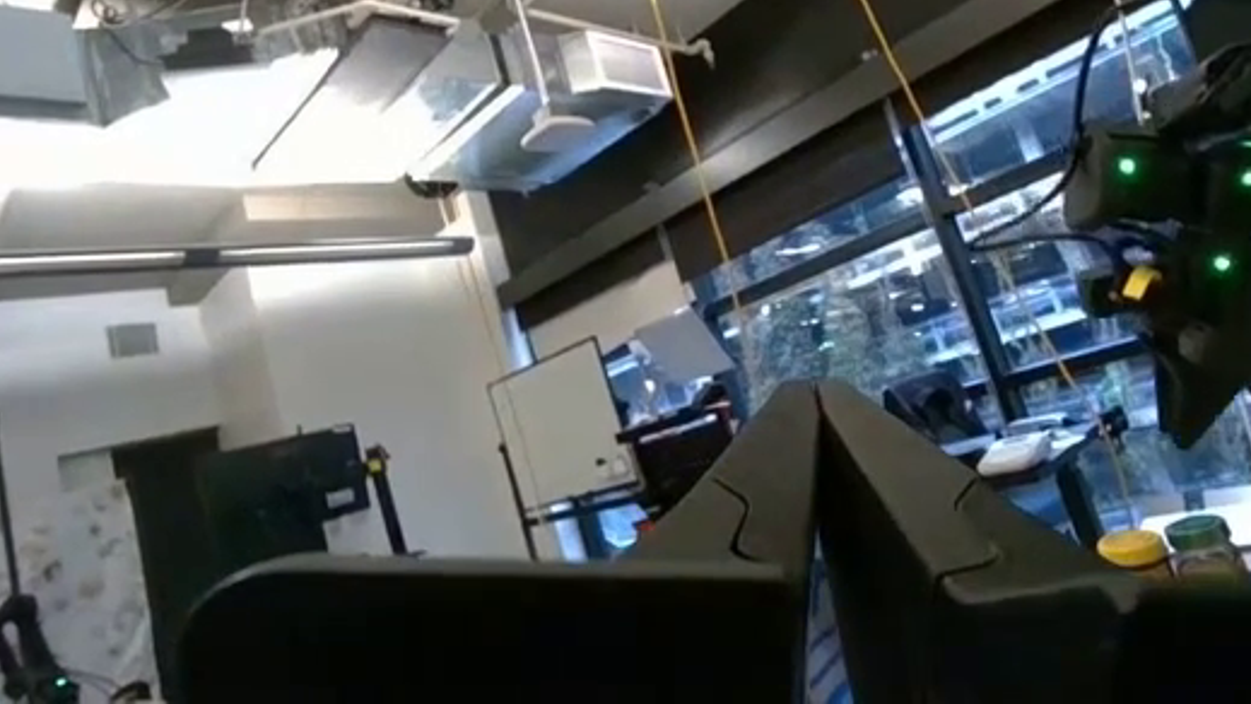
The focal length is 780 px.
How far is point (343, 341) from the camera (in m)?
4.279
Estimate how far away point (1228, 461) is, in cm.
287.2
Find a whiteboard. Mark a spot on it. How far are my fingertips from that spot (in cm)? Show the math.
Where the fingertips would meet: at (793, 414), depth: about 11.0 cm
Whiteboard: at (555, 411), depth: about 442.8 cm
Forward = object depth - fingertip depth = 442.8 - 11.0 = 431.8 cm
Right of the fingertips: about -94.7 cm
Down from the fingertips: about 73.7 cm
Total distance = sqrt(forward^2 + right^2 + down^2) = sqrt(431.8^2 + (-94.7)^2 + 73.7^2) = 448.2 cm
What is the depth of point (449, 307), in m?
4.764
